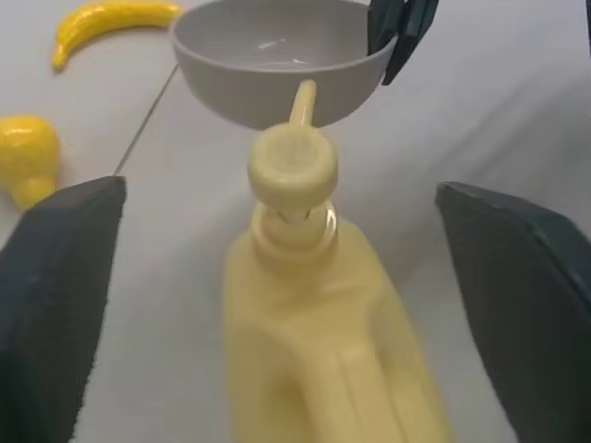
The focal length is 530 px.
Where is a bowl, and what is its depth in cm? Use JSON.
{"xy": [248, 50], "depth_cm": 32.7}
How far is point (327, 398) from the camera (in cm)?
14.4
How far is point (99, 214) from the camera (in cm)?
8.4
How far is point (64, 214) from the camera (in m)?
0.075
